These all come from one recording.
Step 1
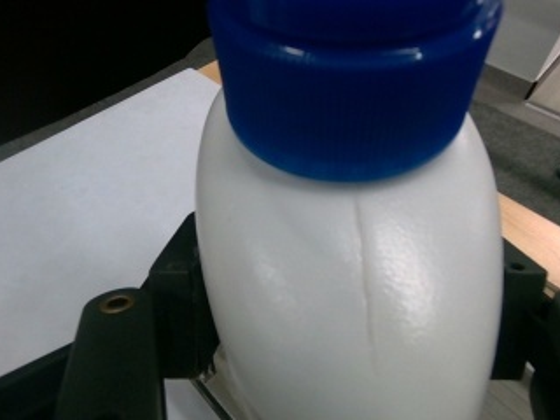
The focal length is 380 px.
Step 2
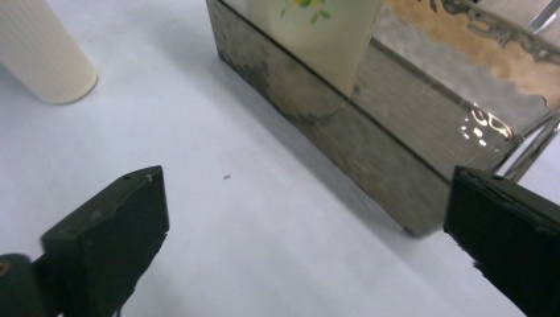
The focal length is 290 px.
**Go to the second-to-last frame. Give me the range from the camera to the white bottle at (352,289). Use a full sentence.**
From where the picture was taken, the white bottle at (352,289) is about 60 mm away.

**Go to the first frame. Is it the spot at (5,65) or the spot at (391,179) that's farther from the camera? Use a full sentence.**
Measured from the camera, the farther of the spot at (5,65) and the spot at (391,179) is the spot at (5,65).

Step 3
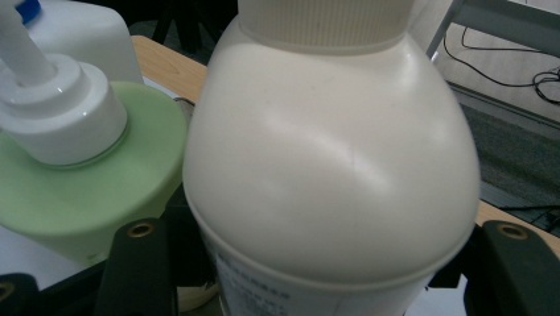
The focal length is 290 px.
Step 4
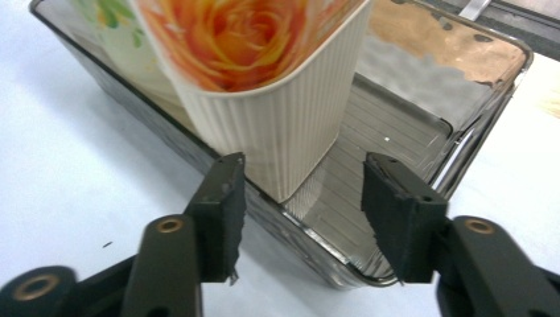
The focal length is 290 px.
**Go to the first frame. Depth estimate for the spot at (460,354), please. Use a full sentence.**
The image puts the spot at (460,354) at a depth of 60 mm.

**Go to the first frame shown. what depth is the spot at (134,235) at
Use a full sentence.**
Looking through the camera, the spot at (134,235) is about 303 mm away.

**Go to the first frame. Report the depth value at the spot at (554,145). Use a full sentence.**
The range from the camera to the spot at (554,145) is 1237 mm.

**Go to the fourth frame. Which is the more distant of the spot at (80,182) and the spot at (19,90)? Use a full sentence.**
Measured from the camera, the farther of the spot at (80,182) and the spot at (19,90) is the spot at (19,90).

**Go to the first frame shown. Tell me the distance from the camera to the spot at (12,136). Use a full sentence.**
Along the camera's viewing axis, the spot at (12,136) is 1252 mm out.

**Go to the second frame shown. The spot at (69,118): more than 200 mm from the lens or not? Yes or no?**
Yes

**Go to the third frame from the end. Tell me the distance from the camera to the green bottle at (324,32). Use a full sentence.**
Seen from the camera, the green bottle at (324,32) lies at a depth of 175 mm.

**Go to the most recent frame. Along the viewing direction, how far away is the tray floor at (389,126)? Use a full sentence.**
The camera depth at the tray floor at (389,126) is 218 mm.

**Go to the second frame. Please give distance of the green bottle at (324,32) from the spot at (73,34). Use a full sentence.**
The spot at (73,34) lies at a distance from the green bottle at (324,32) of about 294 mm.

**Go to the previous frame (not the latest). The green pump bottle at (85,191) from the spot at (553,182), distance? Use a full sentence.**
The estimated distance from the spot at (553,182) to the green pump bottle at (85,191) is 1538 mm.

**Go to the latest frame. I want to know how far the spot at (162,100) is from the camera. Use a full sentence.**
The range from the camera to the spot at (162,100) is 150 mm.

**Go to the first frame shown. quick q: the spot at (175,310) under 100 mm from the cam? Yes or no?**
Yes

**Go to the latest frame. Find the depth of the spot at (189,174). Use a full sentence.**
The camera is separated from the spot at (189,174) by 207 mm.

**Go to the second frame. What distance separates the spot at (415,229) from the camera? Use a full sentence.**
The distance from the camera to the spot at (415,229) is 201 mm.

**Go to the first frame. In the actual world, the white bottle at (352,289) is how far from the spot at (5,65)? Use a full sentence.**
As the crow flies, the white bottle at (352,289) to the spot at (5,65) is 1399 mm.

